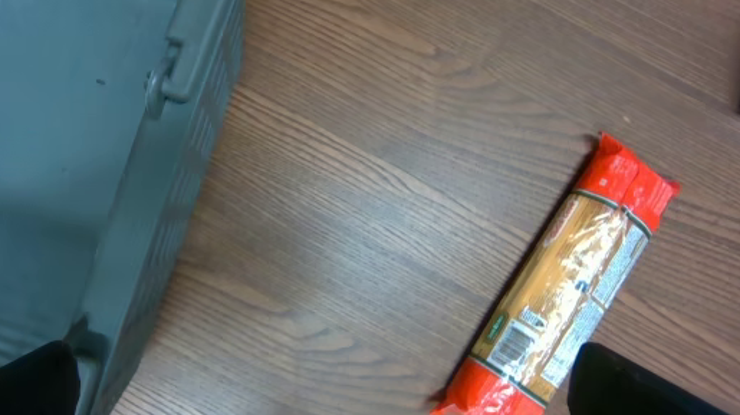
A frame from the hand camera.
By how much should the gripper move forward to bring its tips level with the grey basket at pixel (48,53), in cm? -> 35.8
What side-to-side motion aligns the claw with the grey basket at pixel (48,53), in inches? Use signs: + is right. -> -9.4
